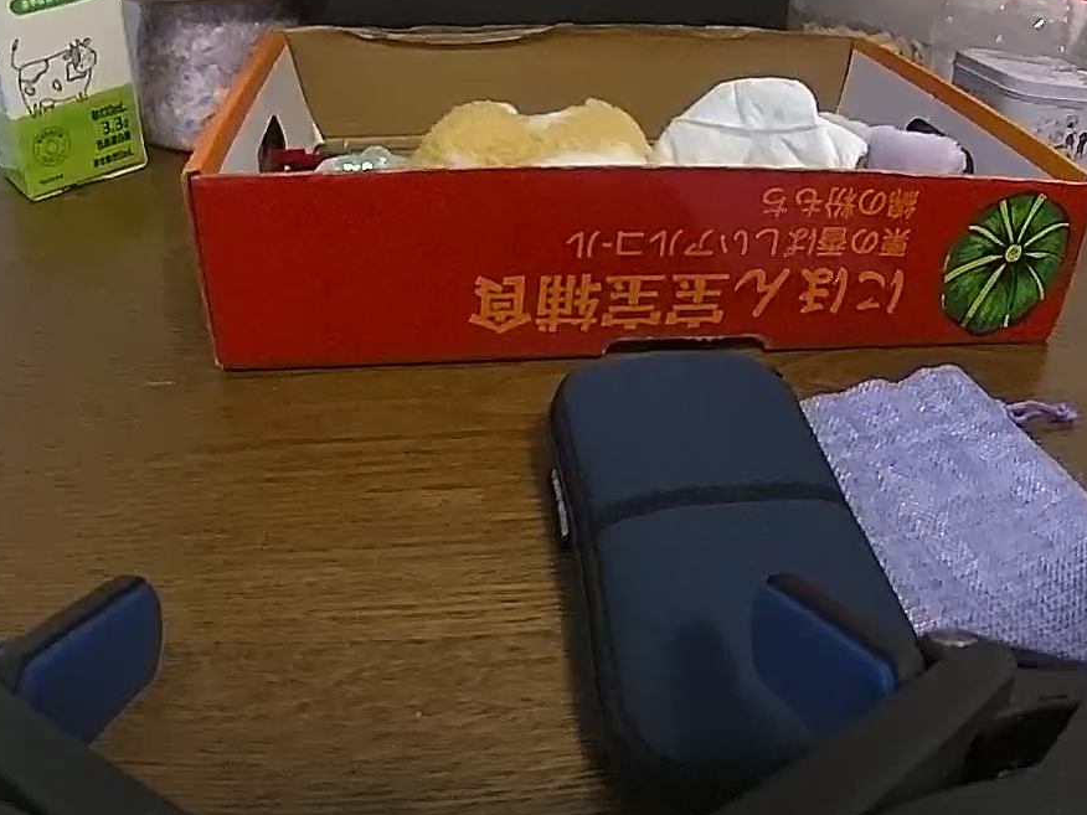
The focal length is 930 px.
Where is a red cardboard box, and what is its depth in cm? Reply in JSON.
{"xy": [637, 274], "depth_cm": 29.9}
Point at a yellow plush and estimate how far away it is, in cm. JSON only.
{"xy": [525, 138], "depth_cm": 36.1}
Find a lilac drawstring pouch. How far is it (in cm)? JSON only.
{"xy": [984, 510], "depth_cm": 23.4}
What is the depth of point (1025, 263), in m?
0.304
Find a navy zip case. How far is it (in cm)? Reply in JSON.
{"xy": [699, 522], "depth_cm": 20.7}
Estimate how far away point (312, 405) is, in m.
0.300
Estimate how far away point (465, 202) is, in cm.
28.2
